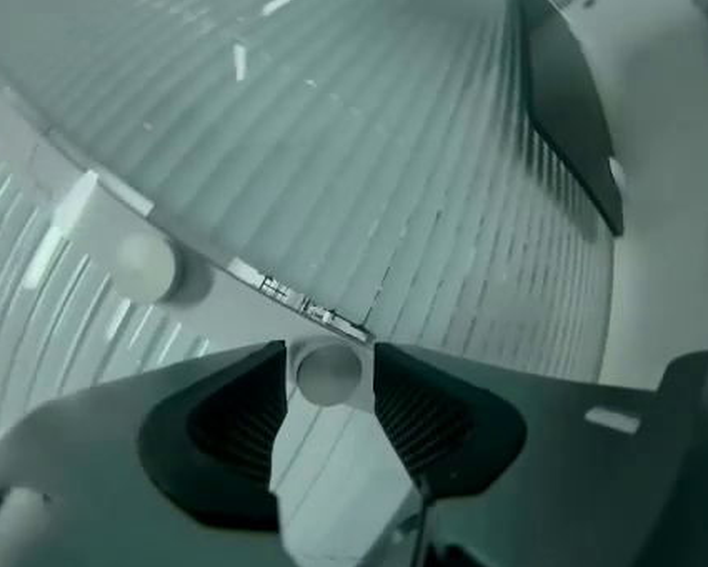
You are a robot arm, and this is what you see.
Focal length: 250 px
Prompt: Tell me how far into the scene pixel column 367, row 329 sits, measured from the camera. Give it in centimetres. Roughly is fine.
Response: I'd estimate 15 centimetres.

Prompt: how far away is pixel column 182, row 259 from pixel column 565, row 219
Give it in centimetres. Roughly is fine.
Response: About 35 centimetres apart.

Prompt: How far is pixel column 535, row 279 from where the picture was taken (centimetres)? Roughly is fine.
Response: I'd estimate 21 centimetres.

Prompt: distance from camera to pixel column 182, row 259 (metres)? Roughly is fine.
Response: Its depth is about 0.10 metres.

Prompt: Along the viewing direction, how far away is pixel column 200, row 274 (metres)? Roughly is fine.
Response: About 0.11 metres.

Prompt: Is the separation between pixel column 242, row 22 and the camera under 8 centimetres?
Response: no

